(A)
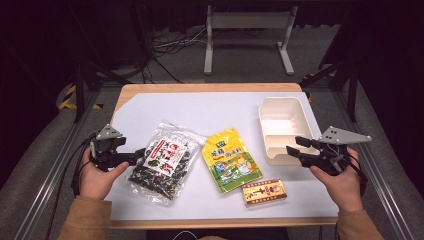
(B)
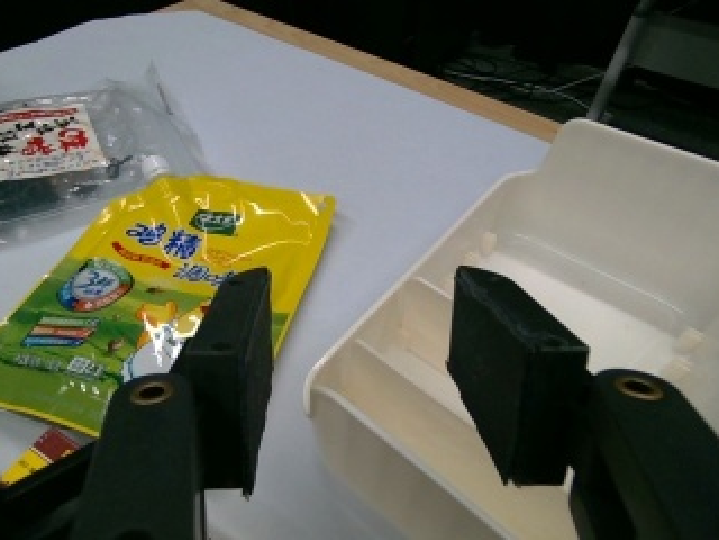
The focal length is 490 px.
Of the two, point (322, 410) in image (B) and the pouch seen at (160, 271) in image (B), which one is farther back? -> The pouch seen at (160, 271) in image (B).
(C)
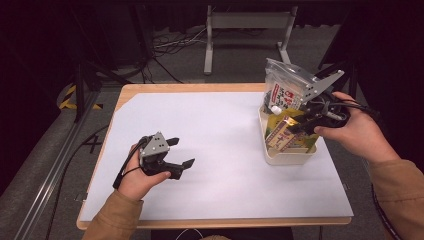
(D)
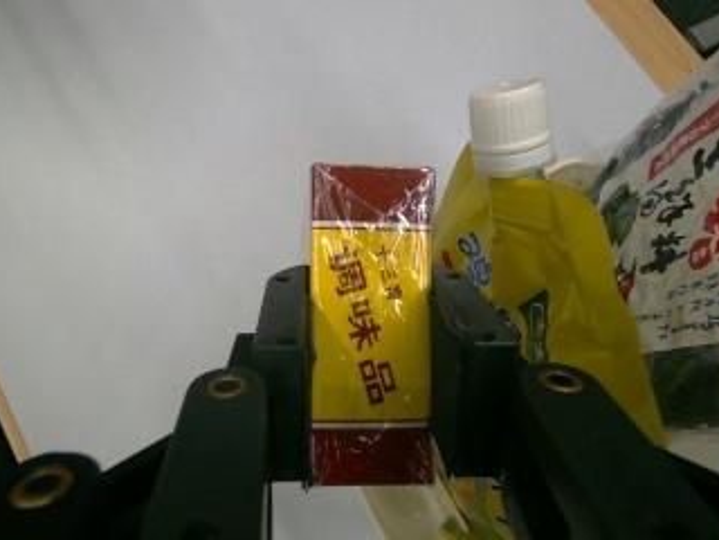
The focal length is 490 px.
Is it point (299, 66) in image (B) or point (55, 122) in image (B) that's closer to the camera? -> Point (55, 122) in image (B).
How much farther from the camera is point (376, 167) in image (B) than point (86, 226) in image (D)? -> 9.8 centimetres.
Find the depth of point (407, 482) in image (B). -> 16.6 centimetres.
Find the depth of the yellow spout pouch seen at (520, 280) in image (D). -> 14.6 centimetres.
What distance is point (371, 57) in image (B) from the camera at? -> 56.7 centimetres.
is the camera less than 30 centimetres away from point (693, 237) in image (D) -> Yep.
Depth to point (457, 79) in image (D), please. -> 37.5 centimetres.
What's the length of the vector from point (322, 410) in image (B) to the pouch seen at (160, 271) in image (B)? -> 16.9 centimetres.
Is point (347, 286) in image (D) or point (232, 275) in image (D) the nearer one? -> Point (347, 286) in image (D).
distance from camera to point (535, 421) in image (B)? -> 7.4 centimetres.
